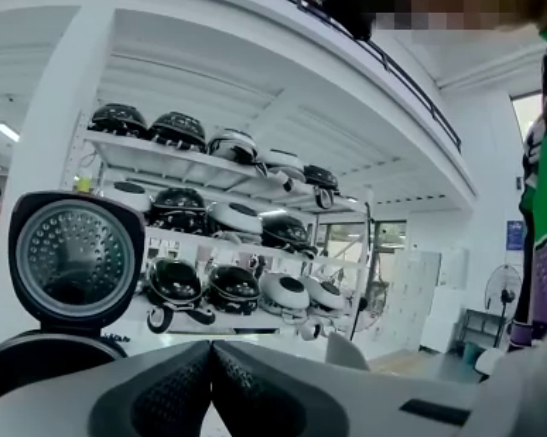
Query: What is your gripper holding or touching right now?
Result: My gripper doesn't appear to be holding anything.
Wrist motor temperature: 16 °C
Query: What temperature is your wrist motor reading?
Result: My wrist motor is reading 16 °C.
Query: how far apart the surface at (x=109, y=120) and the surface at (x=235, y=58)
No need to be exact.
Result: 38 in
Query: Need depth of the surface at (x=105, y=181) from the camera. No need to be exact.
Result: 49 in
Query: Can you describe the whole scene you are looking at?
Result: I'm in a bright, mostly white indoor space with a tall rack holding rows of rounded black and white devices. Close to me on the left is a dark appliance with its lid open, showing a round inner plate covered in small bumps or holes. On the right there is a standing fan, and part of a person is at the edge of the view.
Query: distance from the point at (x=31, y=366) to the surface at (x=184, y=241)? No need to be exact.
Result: 33 in
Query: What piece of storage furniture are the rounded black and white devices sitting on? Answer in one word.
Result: Shelves
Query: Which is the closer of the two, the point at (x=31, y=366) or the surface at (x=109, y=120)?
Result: the point at (x=31, y=366)
